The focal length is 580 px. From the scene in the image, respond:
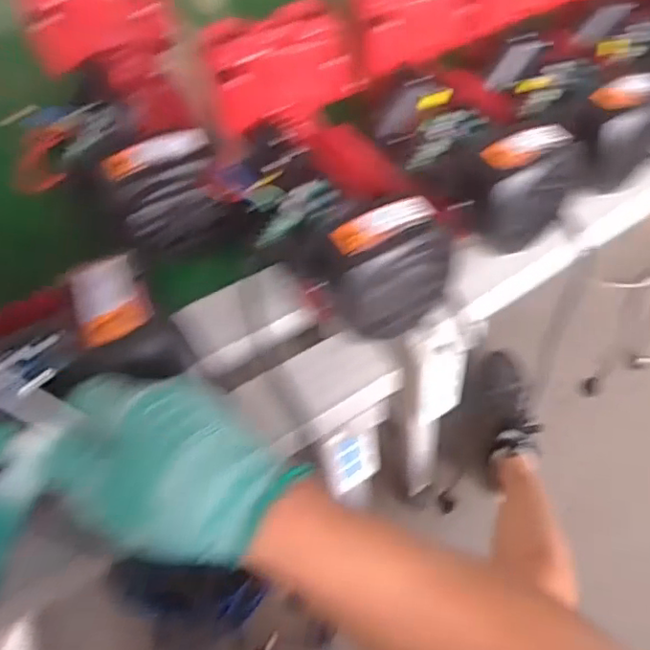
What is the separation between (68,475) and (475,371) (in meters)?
0.934

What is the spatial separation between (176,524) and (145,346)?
0.143 m

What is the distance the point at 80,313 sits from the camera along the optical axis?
1.384 ft

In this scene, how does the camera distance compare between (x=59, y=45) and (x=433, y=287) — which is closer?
(x=433, y=287)

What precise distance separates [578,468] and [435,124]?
1005mm

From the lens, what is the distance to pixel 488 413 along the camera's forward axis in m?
1.189

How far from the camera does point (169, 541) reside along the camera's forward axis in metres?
0.328

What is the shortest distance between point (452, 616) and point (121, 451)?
0.626 ft

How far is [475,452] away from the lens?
1194mm

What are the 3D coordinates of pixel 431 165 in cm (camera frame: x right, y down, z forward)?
(9.9, -14.9, 50.9)

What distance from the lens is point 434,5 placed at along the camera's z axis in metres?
0.500

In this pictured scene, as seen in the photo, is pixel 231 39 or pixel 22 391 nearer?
pixel 22 391

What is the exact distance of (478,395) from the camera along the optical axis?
1179 mm

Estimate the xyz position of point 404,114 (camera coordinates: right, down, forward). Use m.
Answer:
(0.076, -0.202, 0.523)

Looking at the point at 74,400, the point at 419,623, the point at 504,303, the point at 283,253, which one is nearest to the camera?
the point at 419,623

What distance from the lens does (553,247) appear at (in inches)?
22.16

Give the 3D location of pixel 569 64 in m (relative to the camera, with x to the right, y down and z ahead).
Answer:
(0.244, -0.261, 0.516)

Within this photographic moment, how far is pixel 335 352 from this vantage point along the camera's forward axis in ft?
1.710

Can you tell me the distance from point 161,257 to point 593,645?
454mm

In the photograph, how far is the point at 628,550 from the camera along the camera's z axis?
3.972ft

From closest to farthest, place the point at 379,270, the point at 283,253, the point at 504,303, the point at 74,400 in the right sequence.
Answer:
the point at 74,400 → the point at 379,270 → the point at 283,253 → the point at 504,303

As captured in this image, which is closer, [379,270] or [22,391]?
[22,391]

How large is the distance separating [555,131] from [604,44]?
0.698 feet
